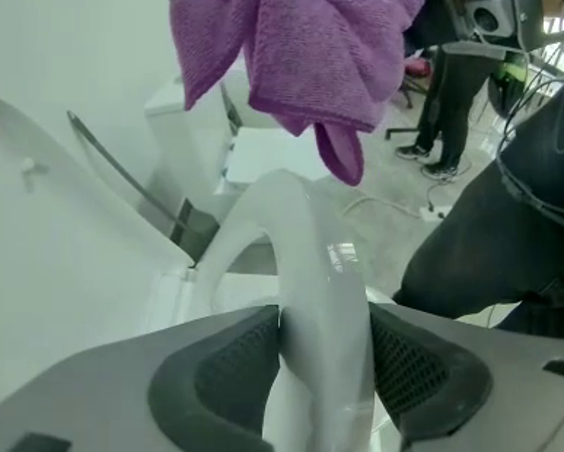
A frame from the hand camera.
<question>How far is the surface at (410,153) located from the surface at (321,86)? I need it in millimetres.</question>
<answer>Looks like 1735 mm.</answer>
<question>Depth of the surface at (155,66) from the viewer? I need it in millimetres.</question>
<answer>795 mm from the camera.</answer>
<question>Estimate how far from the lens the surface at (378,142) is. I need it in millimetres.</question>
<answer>Depth: 1533 mm.</answer>
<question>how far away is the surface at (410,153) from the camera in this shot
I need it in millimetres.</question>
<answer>That's 1439 mm.</answer>
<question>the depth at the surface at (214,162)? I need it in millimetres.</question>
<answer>Roughly 779 mm from the viewpoint.</answer>
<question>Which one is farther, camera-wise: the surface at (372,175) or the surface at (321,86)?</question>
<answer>Looks like the surface at (372,175).</answer>
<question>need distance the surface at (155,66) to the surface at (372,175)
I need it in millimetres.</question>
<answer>Close to 1358 mm.</answer>
